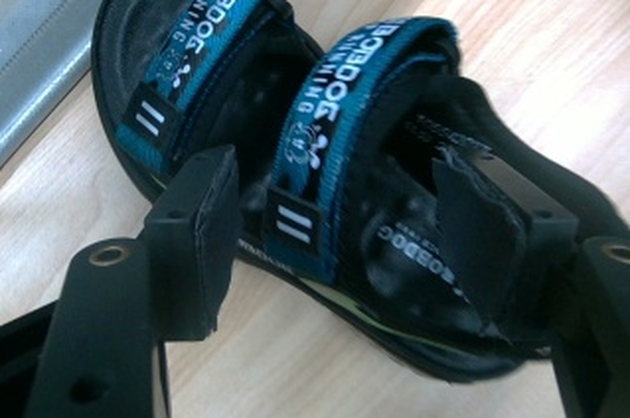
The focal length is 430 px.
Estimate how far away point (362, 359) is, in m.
0.169
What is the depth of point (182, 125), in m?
0.122
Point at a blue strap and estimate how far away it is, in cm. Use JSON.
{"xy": [372, 56], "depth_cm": 10.4}
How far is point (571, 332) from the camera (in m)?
0.073
